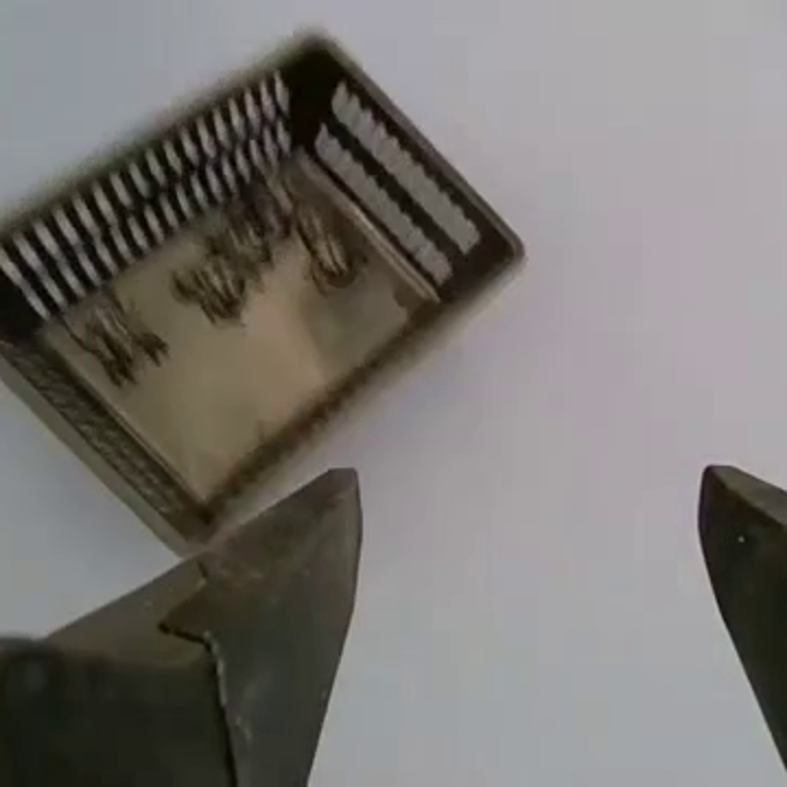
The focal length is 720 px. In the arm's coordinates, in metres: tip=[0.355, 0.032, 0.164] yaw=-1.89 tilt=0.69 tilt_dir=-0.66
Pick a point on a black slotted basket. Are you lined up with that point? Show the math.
Black slotted basket: pixel (300, 108)
Where the gripper would land if it went straight down: (372, 566)
Offset right in the image ≈ -0.039 m
Offset up in the image ≈ 0.169 m
Image right, in the arm's axes = (cos(yaw), sin(yaw)) = (cos(-1.89), sin(-1.89)) = (-0.314, -0.949)
Image up, in the arm's axes = (-sin(yaw), cos(yaw)) = (0.949, -0.314)
Move = offset right * image right + offset up * image up = -0.039 * (-0.314, -0.949) + 0.169 * (0.949, -0.314) = (0.173, -0.016) m
Goal = tip + move = (0.355, 0.032) + (0.173, -0.016) = (0.528, 0.016) m
Length of the move = sqrt(0.173^2 + (-0.016)^2) = 0.174 m
Lined up (within 0.02 m)? 0.174 >= 0.02, so no
